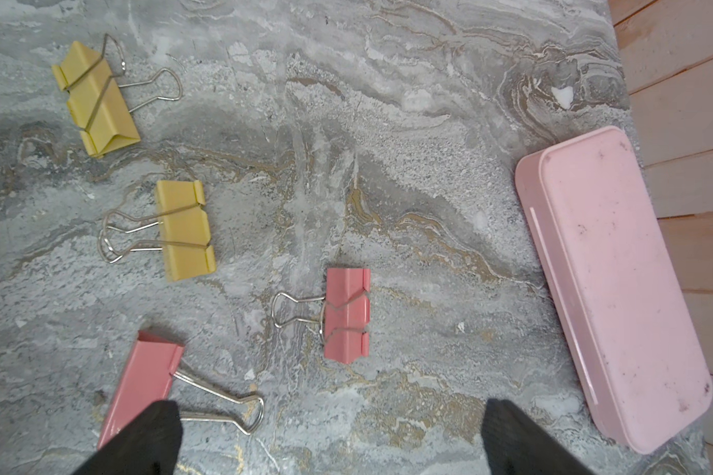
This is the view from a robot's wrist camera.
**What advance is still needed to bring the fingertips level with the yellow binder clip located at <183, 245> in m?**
0.10 metres.

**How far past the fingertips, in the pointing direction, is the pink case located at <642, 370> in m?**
0.11 metres.

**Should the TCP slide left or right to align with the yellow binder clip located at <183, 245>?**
Left.

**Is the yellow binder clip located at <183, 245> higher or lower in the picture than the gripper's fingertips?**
Higher.

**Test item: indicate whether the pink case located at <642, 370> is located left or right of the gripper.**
Right.

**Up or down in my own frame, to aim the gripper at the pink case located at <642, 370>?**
Down.

